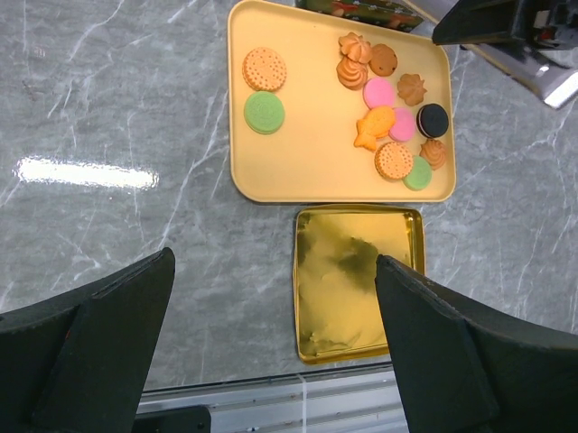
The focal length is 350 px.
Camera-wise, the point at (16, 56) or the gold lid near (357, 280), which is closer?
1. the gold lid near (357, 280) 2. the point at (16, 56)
2
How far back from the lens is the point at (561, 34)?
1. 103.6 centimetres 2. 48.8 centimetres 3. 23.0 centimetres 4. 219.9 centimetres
3
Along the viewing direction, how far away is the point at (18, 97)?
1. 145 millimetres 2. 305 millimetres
2
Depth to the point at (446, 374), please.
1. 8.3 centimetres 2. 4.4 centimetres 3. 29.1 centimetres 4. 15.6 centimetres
1
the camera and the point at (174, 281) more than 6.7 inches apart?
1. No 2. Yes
2
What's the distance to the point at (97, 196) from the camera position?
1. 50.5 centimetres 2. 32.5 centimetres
2
